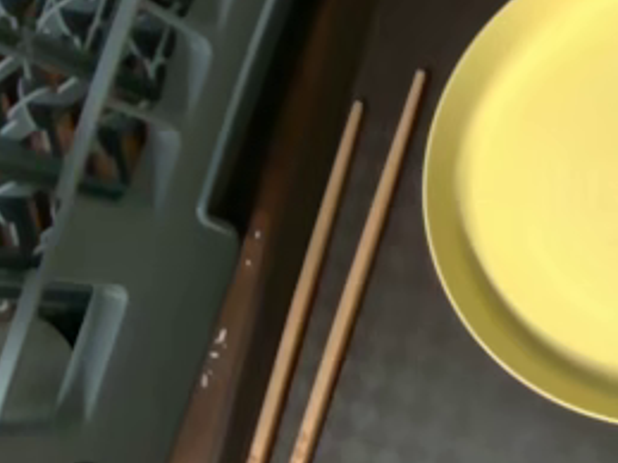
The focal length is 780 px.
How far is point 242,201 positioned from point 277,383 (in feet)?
0.287

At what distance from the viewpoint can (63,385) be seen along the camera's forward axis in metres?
0.339

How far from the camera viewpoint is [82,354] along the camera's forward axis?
1.123ft

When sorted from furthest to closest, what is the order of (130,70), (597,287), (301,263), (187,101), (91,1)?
(91,1)
(301,263)
(187,101)
(130,70)
(597,287)

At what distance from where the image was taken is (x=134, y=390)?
362mm

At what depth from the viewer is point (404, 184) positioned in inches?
13.52

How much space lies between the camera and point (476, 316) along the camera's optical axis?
0.996ft

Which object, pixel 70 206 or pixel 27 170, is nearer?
pixel 70 206

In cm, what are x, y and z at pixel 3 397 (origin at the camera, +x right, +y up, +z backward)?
(-11.2, -6.2, -31.2)

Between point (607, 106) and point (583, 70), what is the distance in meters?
0.018

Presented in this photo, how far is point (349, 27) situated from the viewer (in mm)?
369

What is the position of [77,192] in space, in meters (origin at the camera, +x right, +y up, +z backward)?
(-0.085, 0.015, -0.311)

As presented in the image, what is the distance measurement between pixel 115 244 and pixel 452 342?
0.468 feet

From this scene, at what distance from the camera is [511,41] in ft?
1.022

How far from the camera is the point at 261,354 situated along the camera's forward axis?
14.58 inches

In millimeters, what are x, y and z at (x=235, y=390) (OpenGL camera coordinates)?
(-33, -75, -376)

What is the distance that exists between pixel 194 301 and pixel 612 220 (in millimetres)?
193

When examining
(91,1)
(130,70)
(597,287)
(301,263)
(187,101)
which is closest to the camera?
(597,287)

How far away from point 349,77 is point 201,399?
169 mm

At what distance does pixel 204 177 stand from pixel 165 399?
0.349ft

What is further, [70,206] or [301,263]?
[301,263]

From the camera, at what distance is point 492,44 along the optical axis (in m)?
0.313

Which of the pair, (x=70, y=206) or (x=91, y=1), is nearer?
(x=70, y=206)
